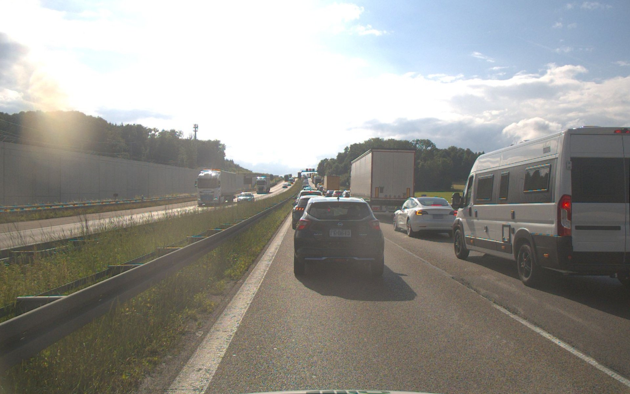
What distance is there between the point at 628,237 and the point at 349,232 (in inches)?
176

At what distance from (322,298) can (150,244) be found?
2.83m

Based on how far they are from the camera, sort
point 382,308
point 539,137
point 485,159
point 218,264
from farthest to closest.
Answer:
point 485,159 > point 218,264 > point 539,137 > point 382,308

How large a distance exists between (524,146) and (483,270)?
8.90ft

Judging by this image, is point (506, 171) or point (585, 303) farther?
point (506, 171)

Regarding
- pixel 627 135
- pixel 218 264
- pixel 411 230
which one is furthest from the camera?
pixel 411 230

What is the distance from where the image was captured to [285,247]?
15.3 meters

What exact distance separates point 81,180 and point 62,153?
17.3 feet

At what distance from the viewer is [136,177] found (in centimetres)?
7742

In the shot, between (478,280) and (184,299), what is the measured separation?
5430mm

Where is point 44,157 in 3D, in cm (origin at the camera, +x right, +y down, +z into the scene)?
(-2607, -324, 5016)

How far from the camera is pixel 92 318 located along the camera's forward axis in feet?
14.3

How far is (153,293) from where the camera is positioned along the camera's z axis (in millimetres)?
6910

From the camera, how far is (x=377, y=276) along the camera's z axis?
10.0 meters

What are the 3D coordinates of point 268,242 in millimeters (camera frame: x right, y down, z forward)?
(-1665, 1478, 17037)

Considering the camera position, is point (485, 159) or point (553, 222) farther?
point (485, 159)

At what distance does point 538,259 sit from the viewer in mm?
8746

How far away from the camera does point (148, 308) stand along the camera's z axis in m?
5.49

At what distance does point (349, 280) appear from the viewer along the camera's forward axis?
31.4 ft

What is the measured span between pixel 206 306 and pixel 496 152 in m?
6.96

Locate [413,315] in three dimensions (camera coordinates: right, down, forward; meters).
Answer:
(1.22, 1.51, 6.94)

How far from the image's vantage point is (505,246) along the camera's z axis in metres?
10.3

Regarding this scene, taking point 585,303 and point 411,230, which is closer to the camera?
point 585,303
